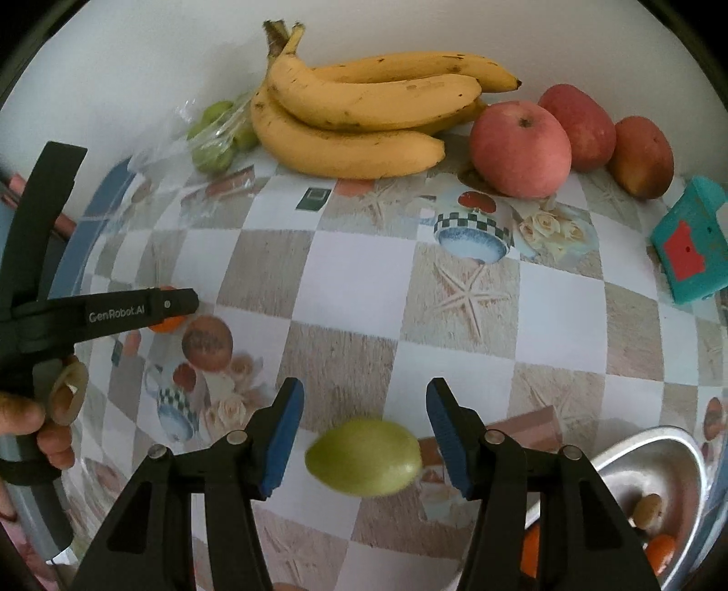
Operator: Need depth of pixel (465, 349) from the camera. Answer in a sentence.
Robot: The camera is 0.144 m from pixel (465, 349).
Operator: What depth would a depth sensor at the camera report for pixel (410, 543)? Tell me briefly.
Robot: About 0.117 m.
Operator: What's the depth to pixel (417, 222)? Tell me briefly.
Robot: About 0.172 m from the camera.
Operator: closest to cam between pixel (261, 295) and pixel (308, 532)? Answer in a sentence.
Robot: The nearer one is pixel (308, 532).
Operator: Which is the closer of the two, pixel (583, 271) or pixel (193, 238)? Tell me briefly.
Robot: Pixel (583, 271), it seems.
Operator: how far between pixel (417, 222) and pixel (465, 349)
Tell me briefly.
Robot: approx 0.086 m
